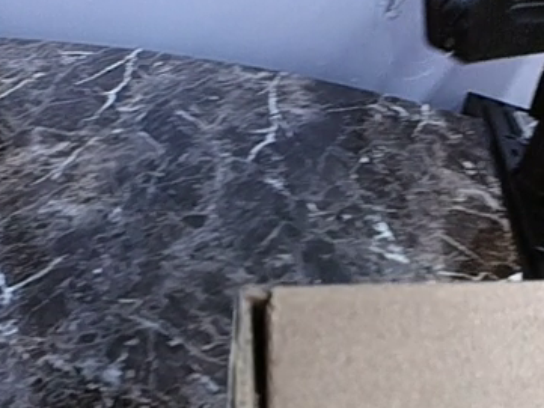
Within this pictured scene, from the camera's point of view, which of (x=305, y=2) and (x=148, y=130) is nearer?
(x=148, y=130)

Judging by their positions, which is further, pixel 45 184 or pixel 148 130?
pixel 148 130

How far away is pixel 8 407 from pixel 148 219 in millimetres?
163

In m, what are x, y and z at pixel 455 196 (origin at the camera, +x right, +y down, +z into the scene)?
(0.157, -0.009, 0.423)

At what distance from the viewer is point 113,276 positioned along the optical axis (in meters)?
0.30

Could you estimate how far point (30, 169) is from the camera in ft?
1.25

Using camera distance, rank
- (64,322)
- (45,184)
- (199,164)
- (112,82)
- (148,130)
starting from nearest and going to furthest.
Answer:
(64,322) → (45,184) → (199,164) → (148,130) → (112,82)

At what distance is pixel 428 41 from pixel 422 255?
0.28 m

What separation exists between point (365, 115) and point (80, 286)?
0.34 meters

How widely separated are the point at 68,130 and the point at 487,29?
1.336 ft

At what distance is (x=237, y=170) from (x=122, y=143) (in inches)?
4.00

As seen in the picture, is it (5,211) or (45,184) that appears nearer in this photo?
(5,211)

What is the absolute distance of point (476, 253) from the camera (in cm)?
36.6

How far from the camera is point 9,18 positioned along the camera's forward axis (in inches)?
27.07

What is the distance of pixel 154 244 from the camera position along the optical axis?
0.33 meters

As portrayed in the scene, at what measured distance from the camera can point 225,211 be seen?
0.37 metres

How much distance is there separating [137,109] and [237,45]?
0.23 metres

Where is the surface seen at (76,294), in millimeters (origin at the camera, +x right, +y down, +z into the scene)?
(-115, 52, 286)

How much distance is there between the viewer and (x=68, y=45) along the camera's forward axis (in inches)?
23.46

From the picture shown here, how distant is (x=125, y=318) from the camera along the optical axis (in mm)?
278

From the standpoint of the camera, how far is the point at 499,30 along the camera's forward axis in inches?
3.59

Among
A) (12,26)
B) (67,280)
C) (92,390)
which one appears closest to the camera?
(92,390)

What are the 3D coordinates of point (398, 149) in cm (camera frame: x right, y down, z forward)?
(11.8, -5.2, 47.3)
